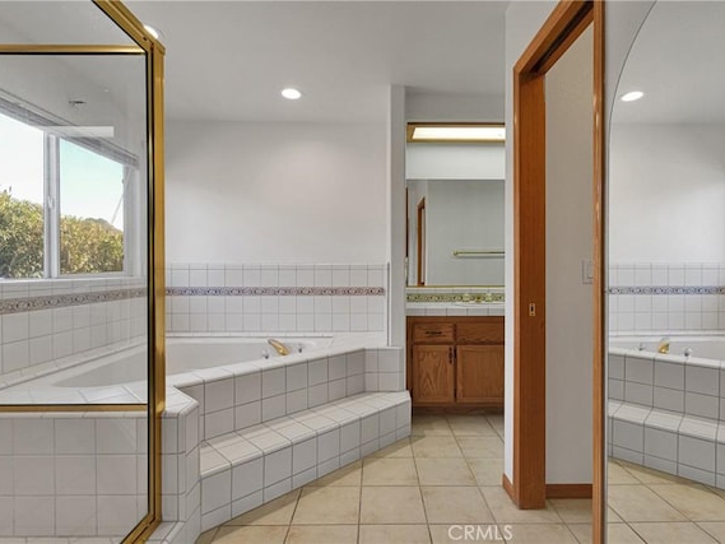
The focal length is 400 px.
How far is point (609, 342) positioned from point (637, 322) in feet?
0.36

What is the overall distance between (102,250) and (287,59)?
1563 millimetres

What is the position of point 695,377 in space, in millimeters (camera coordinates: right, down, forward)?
(797, 253, 939)

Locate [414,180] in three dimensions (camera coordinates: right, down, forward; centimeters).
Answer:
(48, -84, 365)

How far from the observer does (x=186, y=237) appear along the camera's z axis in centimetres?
371

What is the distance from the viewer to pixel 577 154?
1909 millimetres

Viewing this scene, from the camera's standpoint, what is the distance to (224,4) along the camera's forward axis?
2019 mm

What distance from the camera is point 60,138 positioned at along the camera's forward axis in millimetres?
1960

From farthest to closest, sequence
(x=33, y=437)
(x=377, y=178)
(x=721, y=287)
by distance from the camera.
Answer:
(x=377, y=178), (x=33, y=437), (x=721, y=287)

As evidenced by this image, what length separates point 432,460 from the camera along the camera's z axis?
240 centimetres

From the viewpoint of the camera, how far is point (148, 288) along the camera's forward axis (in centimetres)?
176

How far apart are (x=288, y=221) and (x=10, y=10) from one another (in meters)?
2.18

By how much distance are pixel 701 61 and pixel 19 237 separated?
235cm

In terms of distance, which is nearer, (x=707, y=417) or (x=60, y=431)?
(x=707, y=417)

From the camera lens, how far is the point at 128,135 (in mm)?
1953

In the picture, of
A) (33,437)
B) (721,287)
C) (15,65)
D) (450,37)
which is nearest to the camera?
(721,287)

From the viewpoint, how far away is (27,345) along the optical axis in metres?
1.76

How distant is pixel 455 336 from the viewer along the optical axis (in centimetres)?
313

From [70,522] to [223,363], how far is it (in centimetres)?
185

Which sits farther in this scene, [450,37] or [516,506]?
[450,37]

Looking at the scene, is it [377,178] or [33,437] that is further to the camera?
[377,178]

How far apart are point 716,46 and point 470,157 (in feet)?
9.40

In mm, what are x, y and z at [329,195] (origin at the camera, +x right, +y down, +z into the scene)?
(-300, -704, 3708)
